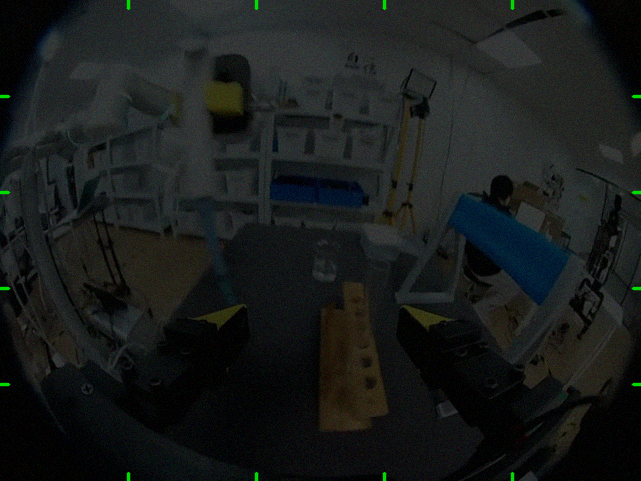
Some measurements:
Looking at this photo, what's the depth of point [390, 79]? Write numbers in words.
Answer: six feet
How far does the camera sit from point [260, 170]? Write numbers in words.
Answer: six feet
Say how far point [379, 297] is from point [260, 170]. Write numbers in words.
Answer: six feet
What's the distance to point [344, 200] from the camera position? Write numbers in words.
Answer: six feet
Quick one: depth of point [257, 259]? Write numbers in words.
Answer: two feet
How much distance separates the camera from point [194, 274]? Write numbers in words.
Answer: five feet
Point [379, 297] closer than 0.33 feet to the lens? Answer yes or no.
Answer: no
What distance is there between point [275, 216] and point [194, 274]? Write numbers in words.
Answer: three feet
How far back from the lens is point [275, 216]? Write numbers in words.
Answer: seven feet
